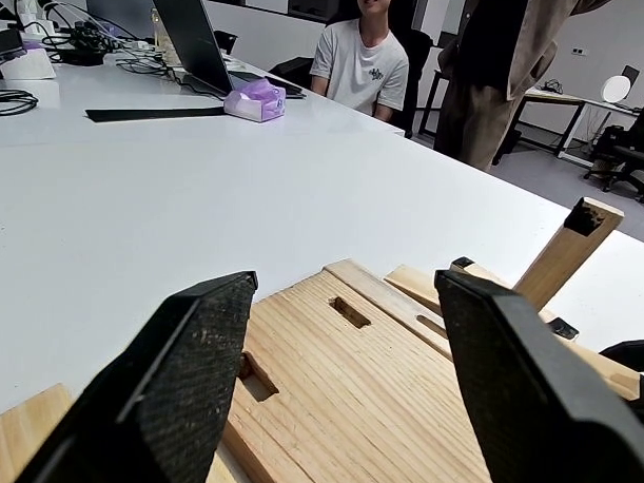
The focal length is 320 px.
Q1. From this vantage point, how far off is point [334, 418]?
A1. 171 mm

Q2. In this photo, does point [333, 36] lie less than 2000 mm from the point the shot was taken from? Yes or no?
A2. Yes

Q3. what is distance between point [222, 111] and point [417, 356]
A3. 730 mm

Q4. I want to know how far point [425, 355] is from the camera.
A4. 221 mm

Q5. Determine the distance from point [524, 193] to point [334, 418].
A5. 624 mm

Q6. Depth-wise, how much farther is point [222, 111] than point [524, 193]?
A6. 149 mm

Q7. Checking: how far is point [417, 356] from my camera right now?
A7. 220 mm

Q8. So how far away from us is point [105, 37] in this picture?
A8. 1081 mm

